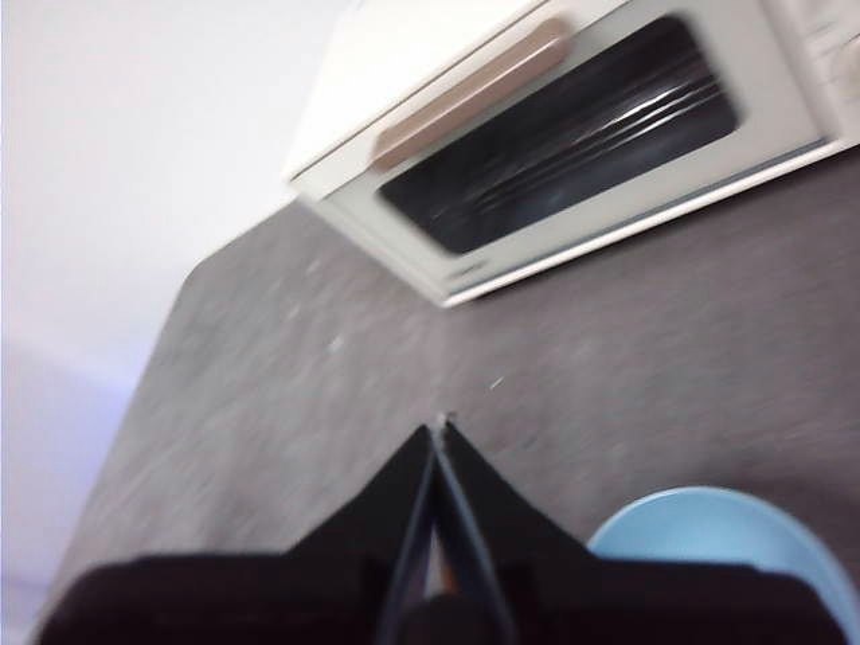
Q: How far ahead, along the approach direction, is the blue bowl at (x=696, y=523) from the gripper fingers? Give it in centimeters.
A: Approximately 11.2 cm.
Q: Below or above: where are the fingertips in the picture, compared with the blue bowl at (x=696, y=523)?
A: Above.
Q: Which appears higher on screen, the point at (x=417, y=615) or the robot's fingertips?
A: The robot's fingertips.
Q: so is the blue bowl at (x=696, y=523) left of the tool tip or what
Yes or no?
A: No.
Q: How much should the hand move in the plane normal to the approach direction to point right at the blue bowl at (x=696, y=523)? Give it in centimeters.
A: 11.8 cm to the right, 11.6 cm down.
